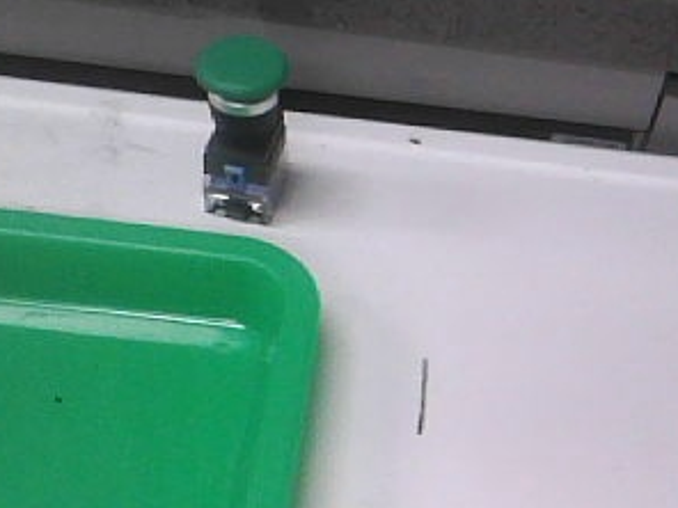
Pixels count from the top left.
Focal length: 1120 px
<question>Is point <225, 323> less than 20 centimeters out from the lens?</question>
<answer>nope</answer>
<question>please estimate depth for point <30, 348>
Report lengths in cm. Just the number.</question>
<answer>46.0</answer>
<question>Distance from point <170, 104> to point <51, 92> (cm)? Just the number.</question>
<answer>5.7</answer>
<question>Identify whichever of point <170, 104> and point <188, 371> lies farther from the camera.</question>
<answer>point <170, 104></answer>
<question>Any idea how far point <30, 348> is from point <90, 197> (cm)? Just the number.</question>
<answer>9.1</answer>
